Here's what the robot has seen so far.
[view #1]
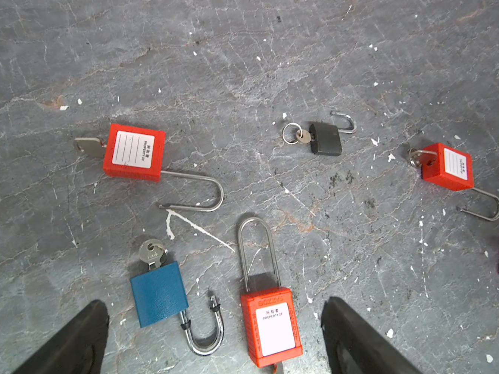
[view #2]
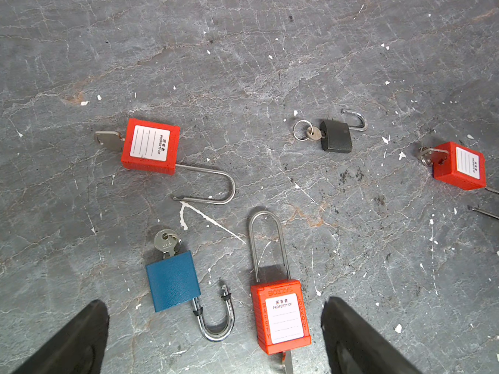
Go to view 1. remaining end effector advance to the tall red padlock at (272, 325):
63 millimetres
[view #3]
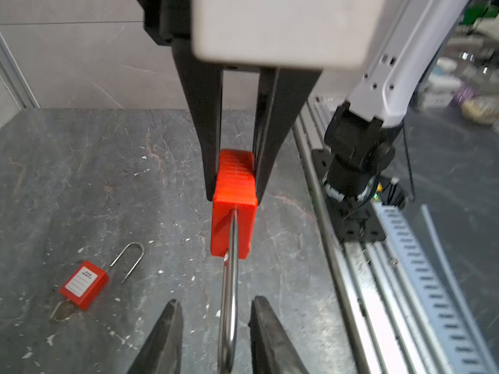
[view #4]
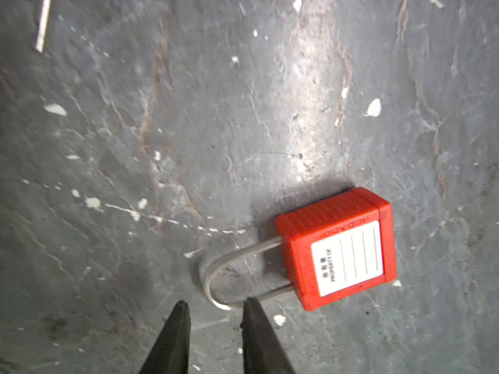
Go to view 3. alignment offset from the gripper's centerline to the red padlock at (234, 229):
right: 9 millimetres, up: 18 millimetres
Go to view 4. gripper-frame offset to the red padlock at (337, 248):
right: 53 millimetres, up: 13 millimetres, forward: 20 millimetres
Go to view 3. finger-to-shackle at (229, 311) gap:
11 millimetres
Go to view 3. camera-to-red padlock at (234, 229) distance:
110 millimetres
